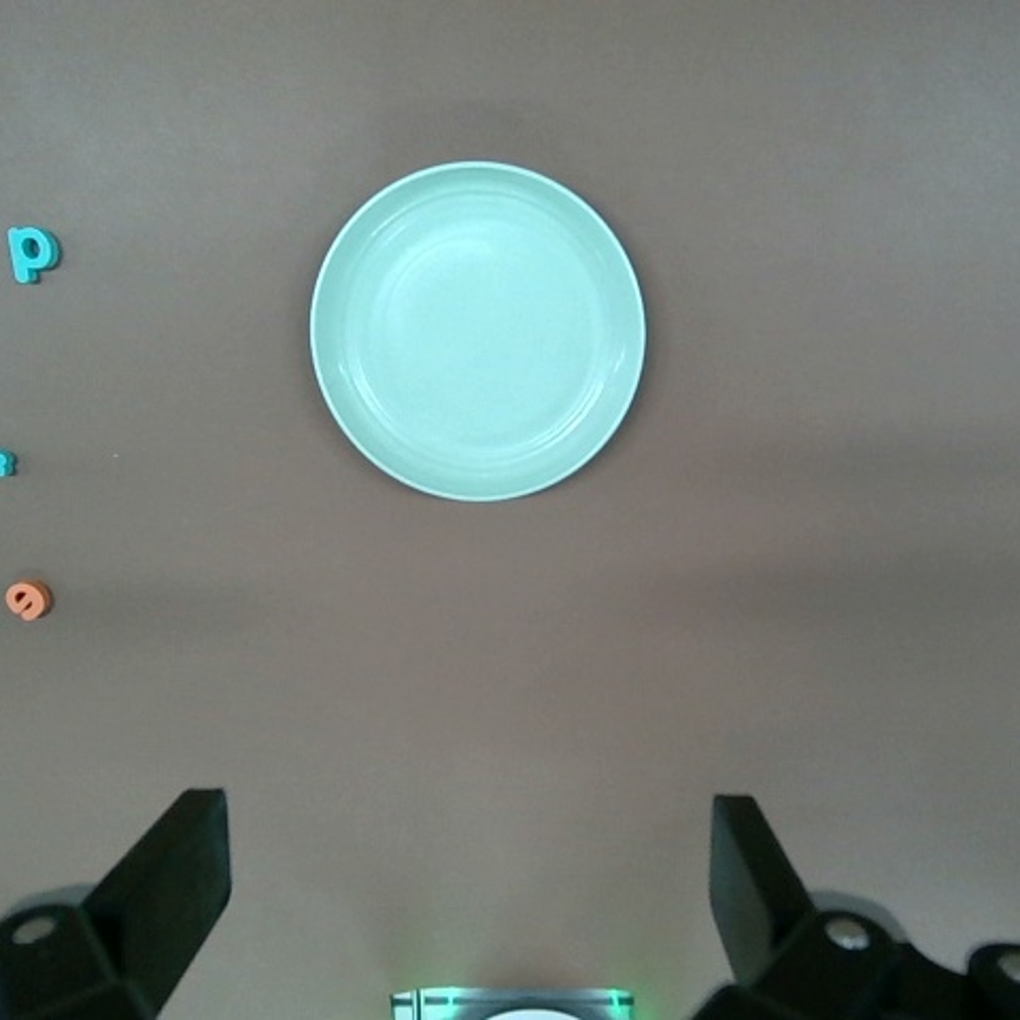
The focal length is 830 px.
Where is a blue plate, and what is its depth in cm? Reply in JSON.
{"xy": [477, 313], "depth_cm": 50.4}
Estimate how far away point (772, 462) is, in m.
0.534
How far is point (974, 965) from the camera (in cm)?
9.9
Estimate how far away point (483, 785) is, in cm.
60.5
